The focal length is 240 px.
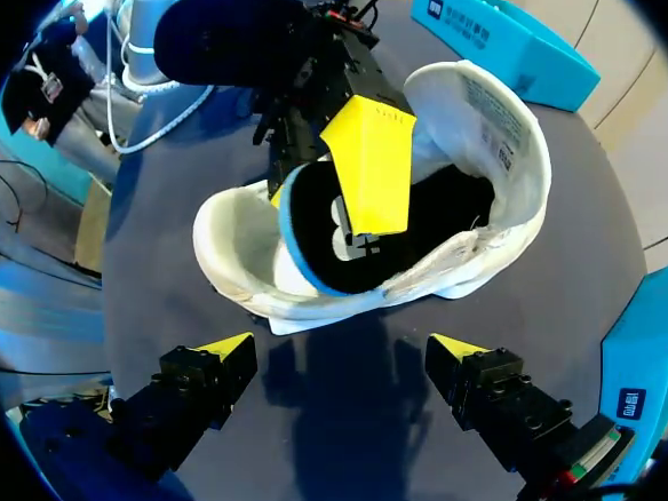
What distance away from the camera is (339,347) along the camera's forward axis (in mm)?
185

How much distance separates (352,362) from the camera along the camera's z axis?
181 mm

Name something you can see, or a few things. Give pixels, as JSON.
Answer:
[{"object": "black insole", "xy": [350, 254]}, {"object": "shoe", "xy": [496, 117]}]

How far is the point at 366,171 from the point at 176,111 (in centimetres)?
41.0

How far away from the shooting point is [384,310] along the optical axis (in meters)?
0.191

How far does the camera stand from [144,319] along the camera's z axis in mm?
198

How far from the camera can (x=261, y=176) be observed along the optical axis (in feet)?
0.767

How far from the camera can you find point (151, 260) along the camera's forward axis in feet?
0.710

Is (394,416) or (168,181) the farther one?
(168,181)

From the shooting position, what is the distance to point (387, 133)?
68 millimetres

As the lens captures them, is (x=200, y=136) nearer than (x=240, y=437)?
No

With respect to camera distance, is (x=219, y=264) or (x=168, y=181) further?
(x=168, y=181)

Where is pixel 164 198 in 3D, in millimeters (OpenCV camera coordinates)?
(-210, -64, 238)

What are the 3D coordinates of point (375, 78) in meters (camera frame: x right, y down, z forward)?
(0.015, -0.063, 0.070)

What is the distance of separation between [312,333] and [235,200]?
0.126 metres

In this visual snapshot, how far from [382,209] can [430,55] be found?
1.414 feet

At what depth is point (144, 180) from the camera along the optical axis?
0.824ft

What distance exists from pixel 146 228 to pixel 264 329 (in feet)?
0.649
